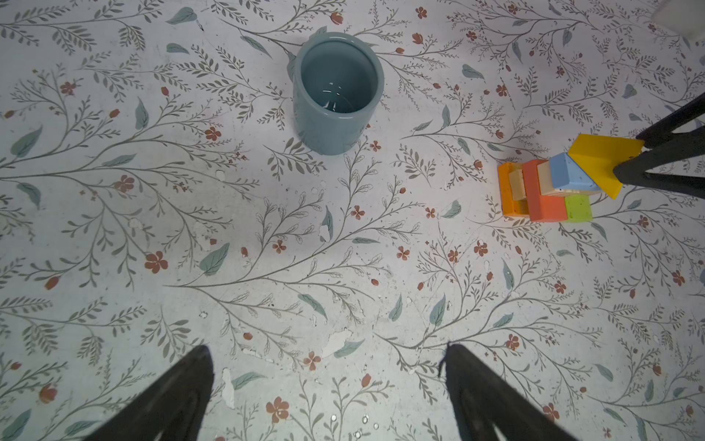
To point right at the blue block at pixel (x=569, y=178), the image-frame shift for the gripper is up.
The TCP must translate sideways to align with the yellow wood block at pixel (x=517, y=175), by 21 centimetres right.
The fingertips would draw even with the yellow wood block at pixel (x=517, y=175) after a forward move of 20 centimetres.
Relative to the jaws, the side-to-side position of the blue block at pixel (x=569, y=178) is 22 centimetres right.
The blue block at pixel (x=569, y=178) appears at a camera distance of 22 centimetres.
